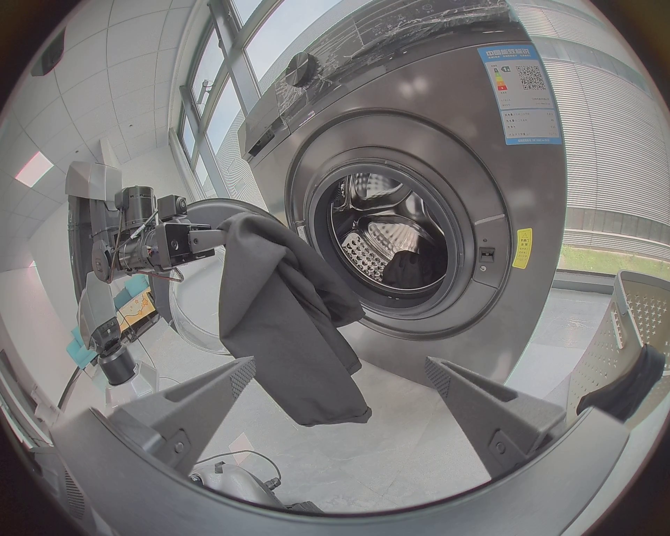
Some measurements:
[request] What's the spatial distance between the drum @ 398,236 and point 419,215 (meters)? Roughly is fine.
[reply] 0.10
[request] What's the spatial distance between point 473,247 and point 468,319 (meters)? Roughly is fine.
[reply] 0.14
[request] What's the spatial distance between point 265,109 and point 283,159 (meters)? Roughly is fine.
[reply] 0.11
